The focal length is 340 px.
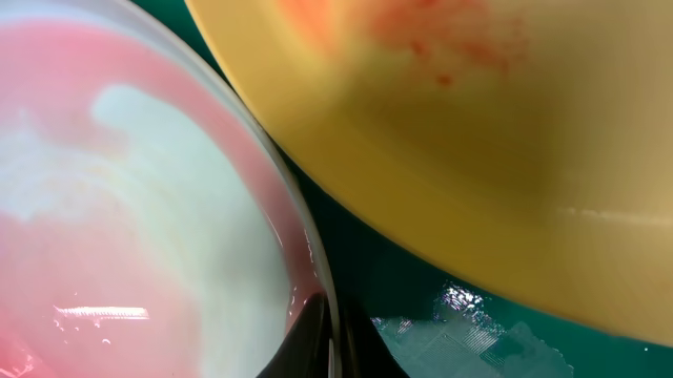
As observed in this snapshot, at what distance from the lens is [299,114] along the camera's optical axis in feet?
0.28

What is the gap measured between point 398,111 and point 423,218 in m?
0.03

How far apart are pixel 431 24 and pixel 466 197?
0.04m

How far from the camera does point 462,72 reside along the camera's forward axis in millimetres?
76

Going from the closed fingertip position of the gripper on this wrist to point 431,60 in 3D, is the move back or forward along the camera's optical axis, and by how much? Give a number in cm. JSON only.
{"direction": "back", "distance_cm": 1.8}

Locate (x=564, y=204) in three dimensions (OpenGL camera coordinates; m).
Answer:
(0.055, -0.004, -0.080)

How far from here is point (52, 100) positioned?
10.8 centimetres

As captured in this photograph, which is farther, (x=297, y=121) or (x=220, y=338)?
(x=220, y=338)

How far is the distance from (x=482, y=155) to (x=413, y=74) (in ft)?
0.08

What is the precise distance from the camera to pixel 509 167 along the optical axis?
3.18 inches

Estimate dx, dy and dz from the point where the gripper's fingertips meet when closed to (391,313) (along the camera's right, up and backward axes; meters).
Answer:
(0.017, -0.002, -0.005)

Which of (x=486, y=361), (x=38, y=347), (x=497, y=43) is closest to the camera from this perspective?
(x=497, y=43)

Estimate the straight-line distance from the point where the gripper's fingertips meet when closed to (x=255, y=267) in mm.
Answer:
28

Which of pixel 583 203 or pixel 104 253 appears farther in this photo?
pixel 104 253

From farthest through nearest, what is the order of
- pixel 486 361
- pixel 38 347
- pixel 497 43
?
pixel 38 347, pixel 486 361, pixel 497 43

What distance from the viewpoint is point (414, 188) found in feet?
0.28

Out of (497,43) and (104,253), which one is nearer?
(497,43)

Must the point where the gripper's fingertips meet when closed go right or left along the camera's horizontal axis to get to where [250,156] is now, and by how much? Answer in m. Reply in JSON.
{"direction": "left", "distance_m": 0.023}

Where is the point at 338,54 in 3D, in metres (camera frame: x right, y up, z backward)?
(0.001, 0.032, -0.082)

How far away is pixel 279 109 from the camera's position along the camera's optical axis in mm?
87

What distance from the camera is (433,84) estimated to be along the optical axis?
78 millimetres

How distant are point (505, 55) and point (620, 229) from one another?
4.8 cm

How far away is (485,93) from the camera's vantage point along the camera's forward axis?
77 millimetres

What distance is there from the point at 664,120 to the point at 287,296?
10.2cm

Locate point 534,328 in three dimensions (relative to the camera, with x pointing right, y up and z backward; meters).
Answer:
(0.054, -0.038, -0.091)

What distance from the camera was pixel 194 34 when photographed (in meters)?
0.09

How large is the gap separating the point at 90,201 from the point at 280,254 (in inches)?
2.67
